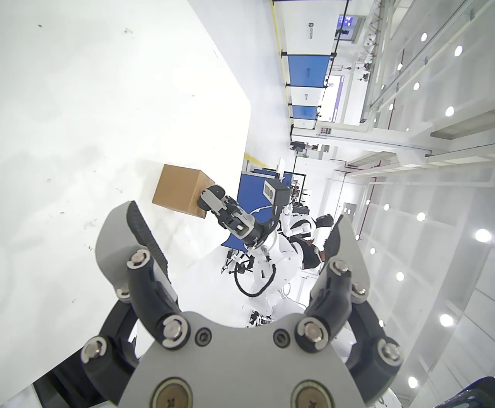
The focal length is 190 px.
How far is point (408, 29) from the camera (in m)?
4.454
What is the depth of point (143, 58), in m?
0.265
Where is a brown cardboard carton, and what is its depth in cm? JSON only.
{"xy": [179, 187], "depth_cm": 34.7}
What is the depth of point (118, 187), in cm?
27.5
